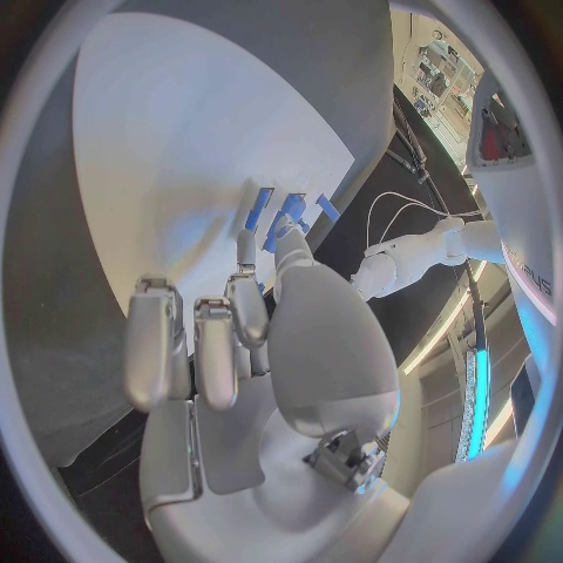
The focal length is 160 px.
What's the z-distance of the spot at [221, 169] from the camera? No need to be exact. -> 9 centimetres
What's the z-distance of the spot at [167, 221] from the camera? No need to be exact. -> 8 centimetres
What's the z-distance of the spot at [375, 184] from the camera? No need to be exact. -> 56 centimetres
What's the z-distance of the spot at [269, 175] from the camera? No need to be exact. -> 13 centimetres
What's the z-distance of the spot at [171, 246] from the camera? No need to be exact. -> 10 centimetres
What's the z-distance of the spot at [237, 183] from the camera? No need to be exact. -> 11 centimetres
